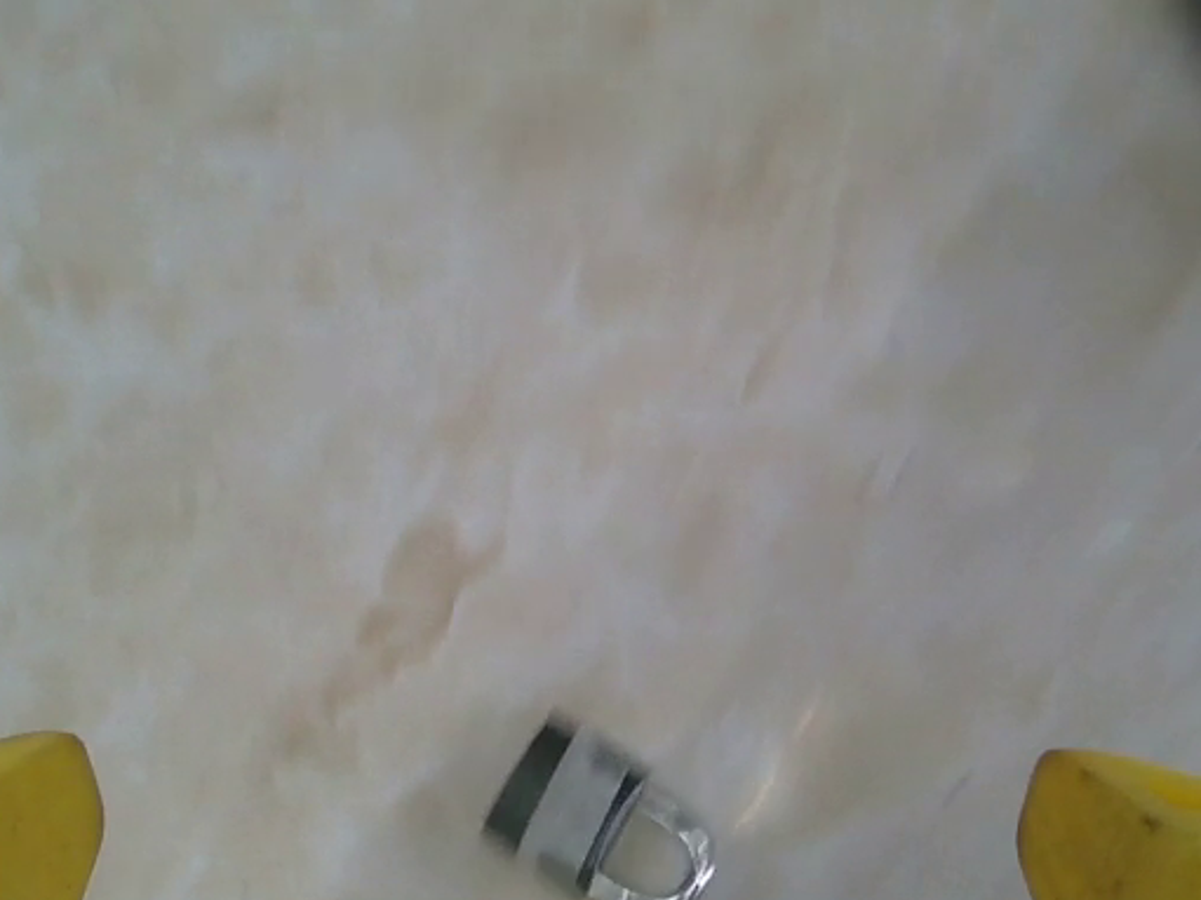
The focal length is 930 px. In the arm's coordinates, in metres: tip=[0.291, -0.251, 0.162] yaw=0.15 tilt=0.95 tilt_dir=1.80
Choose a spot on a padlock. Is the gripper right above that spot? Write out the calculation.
Padlock: pixel (574, 788)
Spot straight below the gripper: (621, 879)
Error right in the picture ≈ -0.009 m
Error up in the picture ≈ 0.020 m
Picture right, in the arm's axes = (cos(yaw), sin(yaw)) = (cos(0.15), sin(0.15)) = (0.989, 0.149)
Picture up, in the arm's axes = (-sin(yaw), cos(yaw)) = (-0.149, 0.989)
Move = error right * picture right + error up * picture up = -0.009 * (0.989, 0.149) + 0.020 * (-0.149, 0.989) = (-0.012, 0.018) m
Goal = tip + move = (0.291, -0.251) + (-0.012, 0.018) = (0.279, -0.233) m
Distance to move = sqrt((-0.012)^2 + 0.018^2) = 0.022 m
Lined up (within 0.02 m)? 0.022 >= 0.02, so no
